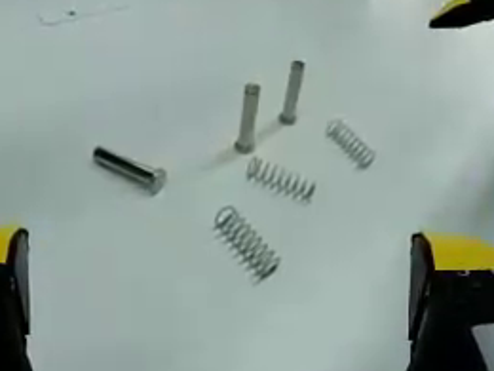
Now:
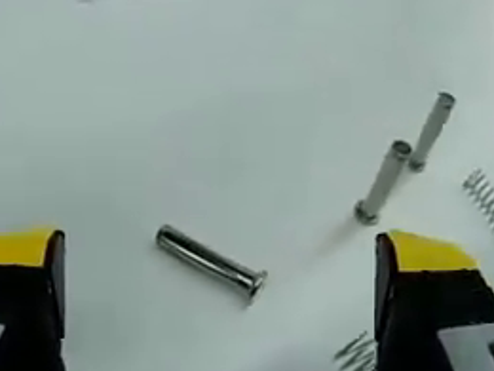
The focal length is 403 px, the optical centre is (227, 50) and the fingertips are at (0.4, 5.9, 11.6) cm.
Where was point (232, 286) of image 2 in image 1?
[140, 180]
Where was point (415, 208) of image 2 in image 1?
[284, 148]
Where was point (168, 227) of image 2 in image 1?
[99, 148]
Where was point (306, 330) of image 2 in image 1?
[192, 210]
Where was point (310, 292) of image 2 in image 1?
[197, 189]
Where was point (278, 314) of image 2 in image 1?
[173, 201]
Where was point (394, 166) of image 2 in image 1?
[250, 102]
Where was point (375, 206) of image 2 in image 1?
[246, 139]
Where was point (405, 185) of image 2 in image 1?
[277, 132]
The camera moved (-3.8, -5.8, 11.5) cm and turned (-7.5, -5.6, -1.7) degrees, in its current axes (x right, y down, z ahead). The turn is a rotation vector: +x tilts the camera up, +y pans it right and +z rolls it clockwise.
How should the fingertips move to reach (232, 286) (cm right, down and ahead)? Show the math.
Same point in image 1: (140, 180)
Lens distortion: too large to triangulate
Estimated depth ≈ 17.5 cm
Right of the camera ≈ 0.3 cm
Down from the camera ≈ 11.6 cm
Offset = (right, down, depth) − fingertips = (0.3, 11.6, 17.5) − (0.4, 5.9, 11.6) = (-0.1, 5.7, 5.9) cm
Would the fingertips close on that exact spot? no
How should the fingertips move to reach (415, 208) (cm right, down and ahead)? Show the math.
Same point in image 1: (284, 148)
Lens distortion: too large to triangulate
Estimated depth ≈ 21.6 cm
Right of the camera ≈ 11.6 cm
Down from the camera ≈ 9.7 cm
Offset = (right, down, depth) − fingertips = (11.6, 9.7, 21.6) − (0.4, 5.9, 11.6) = (11.2, 3.8, 10.0) cm
Would the fingertips close on that exact spot? no
